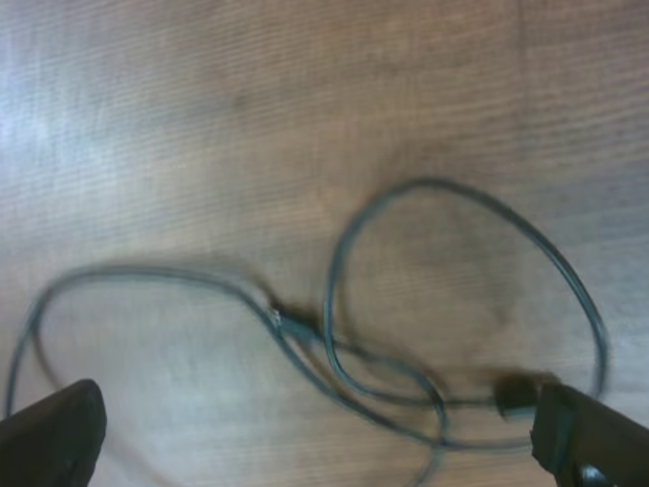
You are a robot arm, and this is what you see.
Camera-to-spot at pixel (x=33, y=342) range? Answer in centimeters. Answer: Maybe 20.2 cm.
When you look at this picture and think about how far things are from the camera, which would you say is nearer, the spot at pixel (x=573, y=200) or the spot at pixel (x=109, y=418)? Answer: the spot at pixel (x=573, y=200)
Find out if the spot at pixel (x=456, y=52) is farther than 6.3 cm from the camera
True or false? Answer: True.
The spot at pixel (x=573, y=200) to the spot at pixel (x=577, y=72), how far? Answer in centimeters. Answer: I get 4.4 cm.
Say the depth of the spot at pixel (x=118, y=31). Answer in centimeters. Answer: Approximately 15.5 cm.
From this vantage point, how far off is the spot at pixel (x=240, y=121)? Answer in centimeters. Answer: Roughly 16.3 cm from the viewpoint.
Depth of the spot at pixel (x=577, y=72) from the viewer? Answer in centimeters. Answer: About 14.9 cm.
